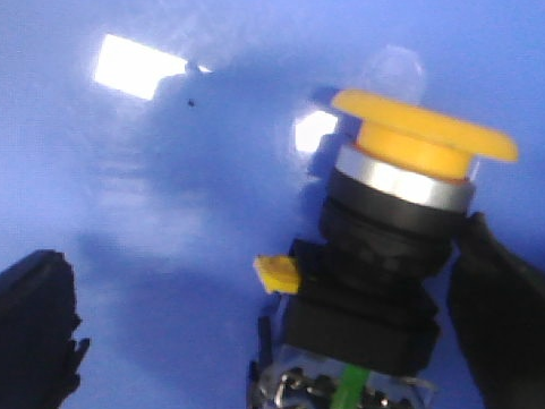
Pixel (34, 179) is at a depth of 5.2 in.
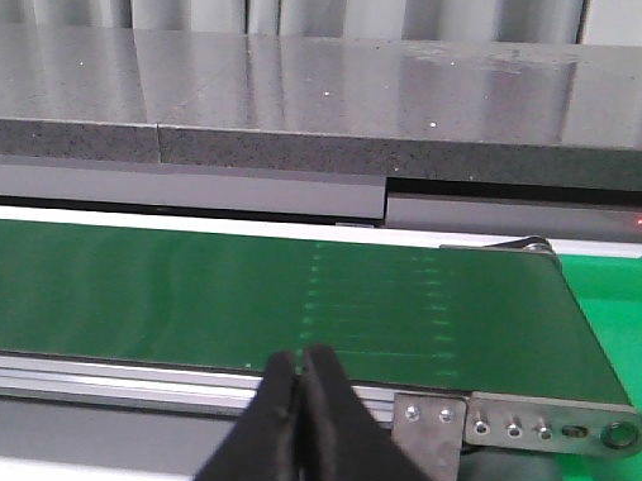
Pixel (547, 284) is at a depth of 15.5 in.
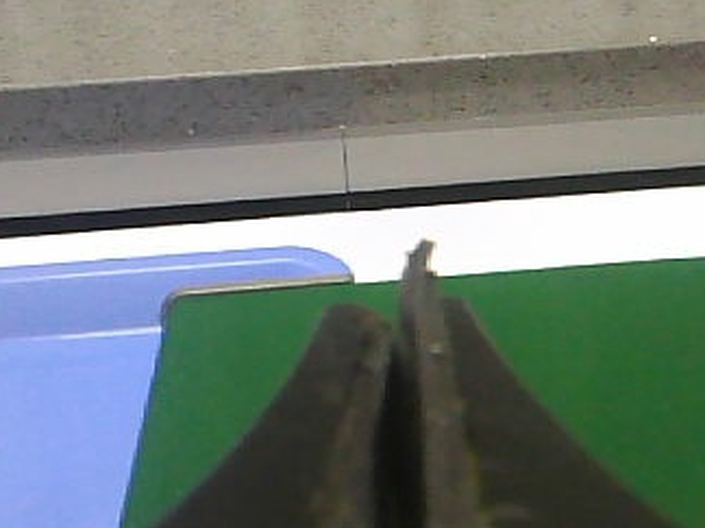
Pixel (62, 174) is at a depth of 24.3 in.
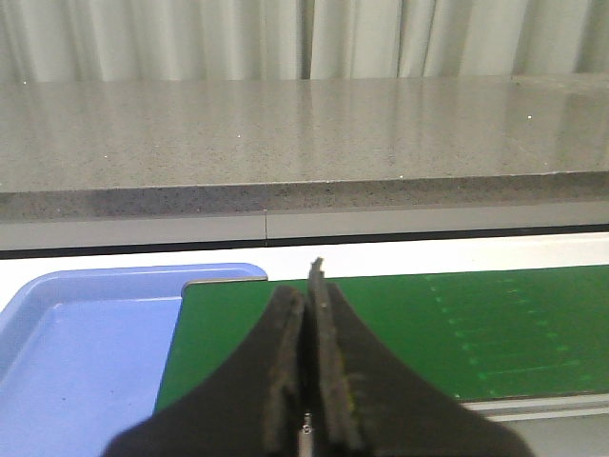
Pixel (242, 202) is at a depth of 23.4 in.
